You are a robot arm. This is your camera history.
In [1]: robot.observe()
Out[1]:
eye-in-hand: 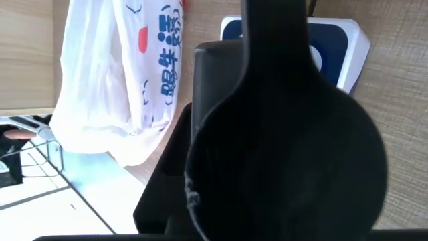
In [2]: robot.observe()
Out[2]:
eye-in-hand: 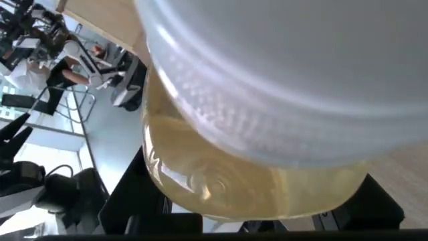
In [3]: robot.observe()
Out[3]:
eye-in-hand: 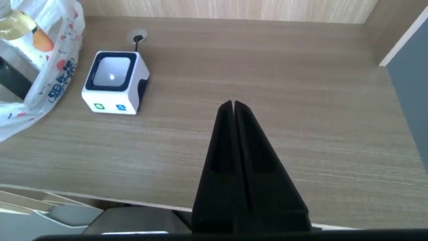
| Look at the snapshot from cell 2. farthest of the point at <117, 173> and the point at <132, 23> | the point at <117, 173> |
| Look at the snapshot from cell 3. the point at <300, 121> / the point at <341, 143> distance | 3 inches |
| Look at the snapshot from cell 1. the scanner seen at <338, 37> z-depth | 5 inches |
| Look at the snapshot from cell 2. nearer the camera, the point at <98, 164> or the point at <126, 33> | the point at <126, 33> |
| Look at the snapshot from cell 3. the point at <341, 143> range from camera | 14 inches |
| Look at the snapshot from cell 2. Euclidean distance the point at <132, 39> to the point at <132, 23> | 2 inches |
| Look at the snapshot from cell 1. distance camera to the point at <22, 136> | 83 inches |
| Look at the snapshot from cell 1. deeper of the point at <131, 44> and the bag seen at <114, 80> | the bag seen at <114, 80> |
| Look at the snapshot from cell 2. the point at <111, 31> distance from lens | 31 inches |
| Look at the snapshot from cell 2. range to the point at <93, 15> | 29 inches |
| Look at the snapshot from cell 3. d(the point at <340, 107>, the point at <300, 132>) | 4 inches |
